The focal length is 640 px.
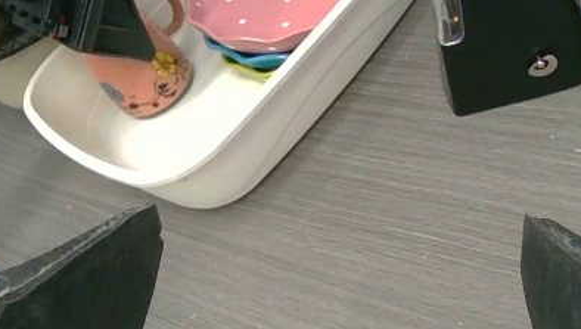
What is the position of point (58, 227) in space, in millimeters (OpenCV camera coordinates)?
(-207, 57, 594)

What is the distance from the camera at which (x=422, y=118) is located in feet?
1.585

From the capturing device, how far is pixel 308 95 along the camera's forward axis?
49.2cm

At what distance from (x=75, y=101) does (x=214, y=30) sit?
164 mm

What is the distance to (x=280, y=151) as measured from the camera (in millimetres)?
501

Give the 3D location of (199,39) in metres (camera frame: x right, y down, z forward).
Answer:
(-0.093, -0.131, 0.676)

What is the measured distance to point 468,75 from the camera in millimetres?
439

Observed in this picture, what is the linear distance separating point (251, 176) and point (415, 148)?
12.6cm

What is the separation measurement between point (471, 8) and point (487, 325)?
7.80 inches

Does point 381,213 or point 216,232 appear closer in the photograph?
point 381,213

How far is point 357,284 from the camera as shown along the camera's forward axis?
1.380 feet

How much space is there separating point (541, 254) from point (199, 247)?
395mm

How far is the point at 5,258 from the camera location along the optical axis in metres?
0.606

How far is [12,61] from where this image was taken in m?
0.638

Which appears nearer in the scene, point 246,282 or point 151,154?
point 246,282

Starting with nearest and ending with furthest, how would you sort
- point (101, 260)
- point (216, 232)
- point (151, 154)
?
point (101, 260), point (216, 232), point (151, 154)

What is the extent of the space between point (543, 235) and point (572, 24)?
32.5 centimetres

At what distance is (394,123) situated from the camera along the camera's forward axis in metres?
0.493

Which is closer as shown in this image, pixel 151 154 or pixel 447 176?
pixel 447 176

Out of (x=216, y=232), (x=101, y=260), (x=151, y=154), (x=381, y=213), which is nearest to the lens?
(x=101, y=260)

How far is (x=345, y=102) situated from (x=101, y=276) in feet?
1.387

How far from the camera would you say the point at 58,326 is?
104mm

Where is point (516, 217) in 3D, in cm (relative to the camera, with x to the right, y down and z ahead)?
(14.6, 3.4, 39.7)
